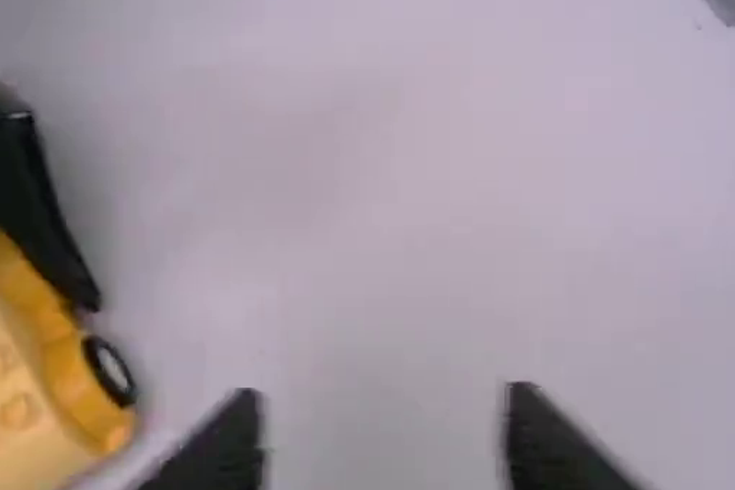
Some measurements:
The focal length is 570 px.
### Give the depth of the paler yellow block near column 26, row 397 relative to the camera. Report lengths in cm.
16.5cm

### The paler yellow block near column 26, row 397, left or right of the fingertips, and how much (cm)?
left by 10.6cm

